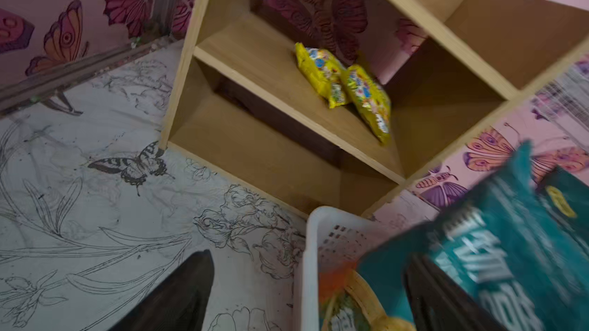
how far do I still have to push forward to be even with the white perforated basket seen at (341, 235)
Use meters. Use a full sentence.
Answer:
The remaining forward travel before the fingers are even with the white perforated basket seen at (341, 235) is 0.166 meters.
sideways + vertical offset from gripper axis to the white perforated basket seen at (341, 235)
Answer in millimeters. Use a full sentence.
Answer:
The alignment correction needed for the white perforated basket seen at (341, 235) in gripper coordinates is 41 millimeters to the right and 174 millimeters down.
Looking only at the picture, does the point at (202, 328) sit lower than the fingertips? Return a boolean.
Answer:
True.
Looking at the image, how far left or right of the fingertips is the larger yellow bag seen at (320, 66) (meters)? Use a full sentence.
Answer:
To line the gripper up with the larger yellow bag seen at (320, 66), it needs to move 0.013 meters to the right.
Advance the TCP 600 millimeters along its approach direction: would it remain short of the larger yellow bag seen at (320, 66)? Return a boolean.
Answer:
False
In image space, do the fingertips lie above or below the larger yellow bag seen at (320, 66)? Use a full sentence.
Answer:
The fingertips appear below the larger yellow bag seen at (320, 66) in the shot.
